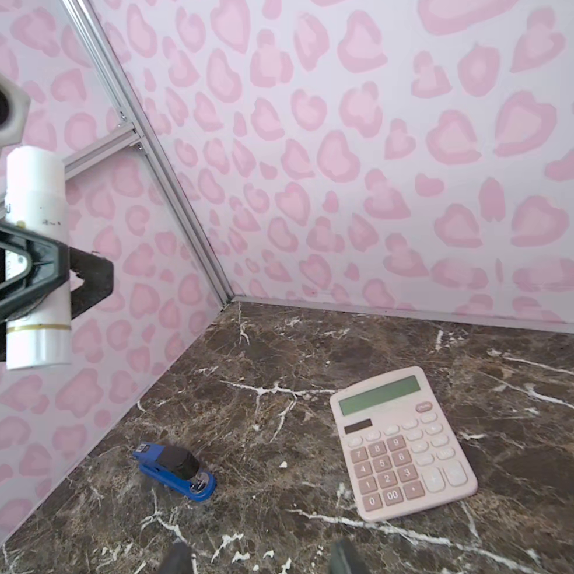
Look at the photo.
If this photo were printed on thin paper and held up to a light, would the blue stapler at <178, 469> look to the right or left of the pink calculator at <402, 443> when seen from the front?
[A] left [B] right
[A]
Suppose the planner flips the frame vertically. Which side, right or left, holds the white glue stick at <38, 211>?
[A] right [B] left
[B]
Would a robot be mistaken if it reported that the blue stapler at <178, 469> appears right of the pink calculator at <402, 443> in the camera image?
[A] yes [B] no
[A]
Would the blue stapler at <178, 469> lead if the white glue stick at <38, 211> and the blue stapler at <178, 469> got reeled in toward the camera together?
[A] no [B] yes
[A]
Pulled directly away from the camera, would the pink calculator at <402, 443> lead the way ahead of the white glue stick at <38, 211>?
[A] yes [B] no
[A]
